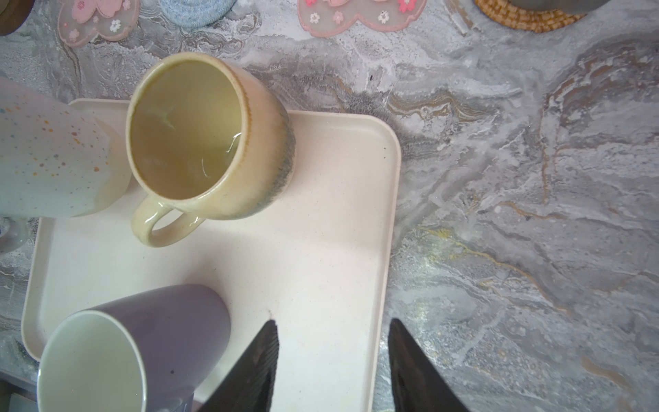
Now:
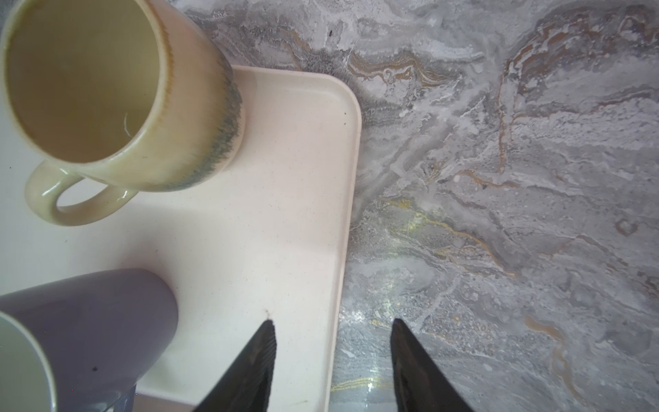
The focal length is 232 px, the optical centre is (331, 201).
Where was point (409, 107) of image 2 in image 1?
[446, 141]
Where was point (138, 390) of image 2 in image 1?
[195, 398]
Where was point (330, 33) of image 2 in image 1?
[370, 78]
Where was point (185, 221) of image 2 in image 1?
[240, 244]
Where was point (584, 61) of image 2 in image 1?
[633, 92]
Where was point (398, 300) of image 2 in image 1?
[438, 329]
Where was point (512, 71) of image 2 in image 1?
[552, 105]
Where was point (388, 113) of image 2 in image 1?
[426, 147]
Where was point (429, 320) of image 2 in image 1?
[472, 353]
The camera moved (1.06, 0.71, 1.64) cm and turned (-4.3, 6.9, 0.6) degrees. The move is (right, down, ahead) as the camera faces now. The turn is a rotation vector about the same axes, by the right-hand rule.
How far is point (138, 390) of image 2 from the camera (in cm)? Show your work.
In image 1: (195, 398)
Lens distortion: small, but non-square pixels can throw off triangulation
Estimated depth: about 19.9 cm
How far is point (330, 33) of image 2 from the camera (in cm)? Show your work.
In image 1: (370, 78)
Lens distortion: small, but non-square pixels can throw off triangulation
Estimated depth: about 18.7 cm
